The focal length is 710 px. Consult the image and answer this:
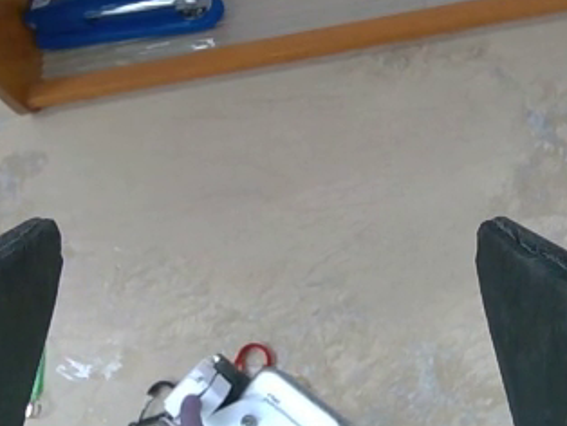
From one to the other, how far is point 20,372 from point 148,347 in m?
0.349

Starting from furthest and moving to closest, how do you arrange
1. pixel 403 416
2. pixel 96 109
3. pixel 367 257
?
pixel 96 109
pixel 367 257
pixel 403 416

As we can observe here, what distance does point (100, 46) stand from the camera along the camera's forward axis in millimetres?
550

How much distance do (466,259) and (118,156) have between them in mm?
257

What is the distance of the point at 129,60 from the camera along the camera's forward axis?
0.539 m

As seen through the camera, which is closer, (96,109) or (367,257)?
(367,257)

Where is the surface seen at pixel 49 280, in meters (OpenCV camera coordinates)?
(-0.047, 0.013, 0.143)

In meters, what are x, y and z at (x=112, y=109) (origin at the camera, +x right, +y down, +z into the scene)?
(-0.130, -0.079, 0.535)

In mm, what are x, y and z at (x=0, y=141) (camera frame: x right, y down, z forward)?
(-220, -56, 545)

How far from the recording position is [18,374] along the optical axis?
127mm

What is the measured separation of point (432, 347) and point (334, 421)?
0.628ft

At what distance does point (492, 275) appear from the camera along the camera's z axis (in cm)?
14.3

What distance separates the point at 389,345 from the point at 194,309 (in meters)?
0.128

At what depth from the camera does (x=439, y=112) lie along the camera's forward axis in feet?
1.588

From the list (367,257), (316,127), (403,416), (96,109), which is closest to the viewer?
(403,416)

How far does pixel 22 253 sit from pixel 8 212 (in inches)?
16.75

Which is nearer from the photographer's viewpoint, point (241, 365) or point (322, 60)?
point (241, 365)

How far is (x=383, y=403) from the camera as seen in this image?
0.431 m

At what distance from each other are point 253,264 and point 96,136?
162 millimetres

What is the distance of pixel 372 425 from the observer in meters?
0.428

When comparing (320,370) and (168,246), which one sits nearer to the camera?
(320,370)

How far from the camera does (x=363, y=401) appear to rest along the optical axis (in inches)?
17.06

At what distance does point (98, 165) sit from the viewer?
52.1cm
